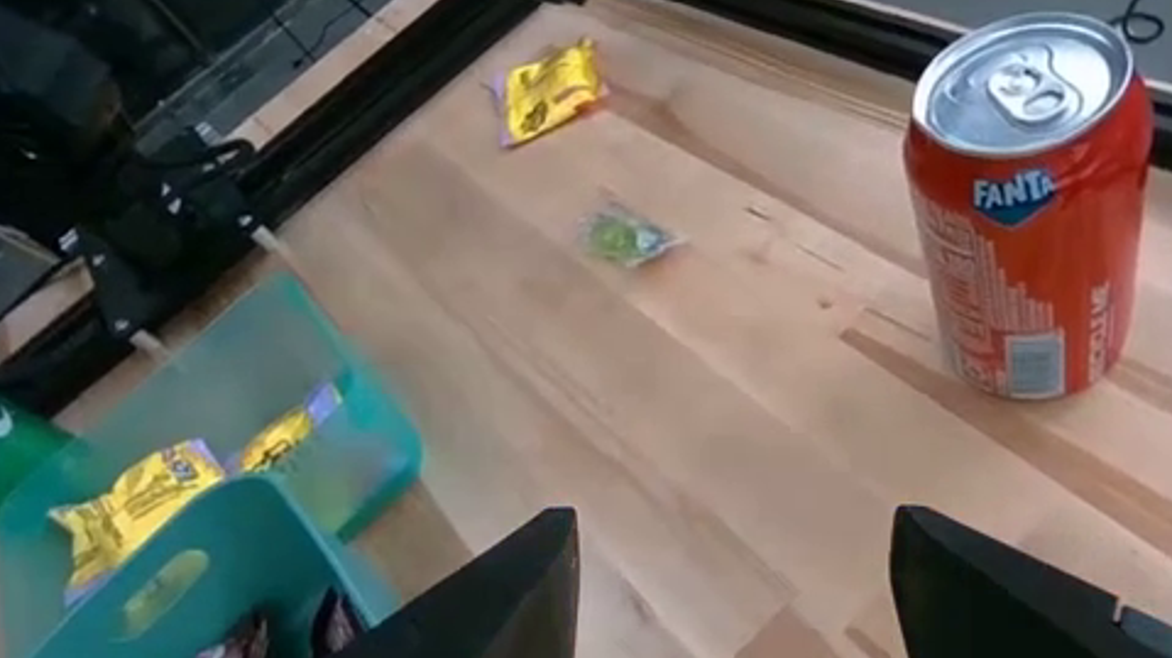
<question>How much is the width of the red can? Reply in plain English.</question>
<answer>The breadth of the red can is about 6.1 cm.</answer>
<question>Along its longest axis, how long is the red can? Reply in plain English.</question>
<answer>The length of the red can is about 12.5 cm.</answer>
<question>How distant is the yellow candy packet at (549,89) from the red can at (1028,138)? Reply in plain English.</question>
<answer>As the crow flies, the red can at (1028,138) to the yellow candy packet at (549,89) is 39.5 cm.</answer>
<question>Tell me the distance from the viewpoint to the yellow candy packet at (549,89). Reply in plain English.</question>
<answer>The yellow candy packet at (549,89) is at a depth of 52.8 cm.</answer>
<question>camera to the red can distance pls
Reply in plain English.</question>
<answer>Looking through the camera, the red can is about 20.3 cm away.</answer>
